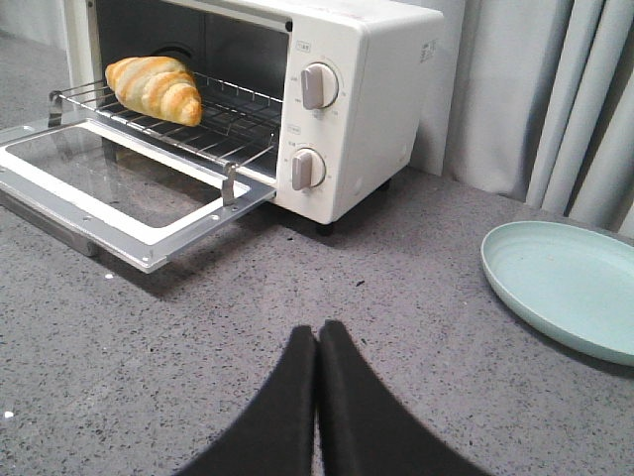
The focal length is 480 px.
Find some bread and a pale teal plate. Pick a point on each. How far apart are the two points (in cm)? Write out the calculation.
Bread: at (155, 86), depth ~ 47.7 cm
Pale teal plate: at (565, 277), depth ~ 47.8 cm
Difference in the image plane ~ 44.2 cm
Depth difference = 47.8 - 47.7 = 0.1 cm
Distance = sqrt(difference in the image plane**2 + depth difference**2) = sqrt(44.2**2 + 0.1**2) = 44.2 cm
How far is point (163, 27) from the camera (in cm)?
60.4
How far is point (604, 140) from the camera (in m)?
0.565
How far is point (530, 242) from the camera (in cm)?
51.7
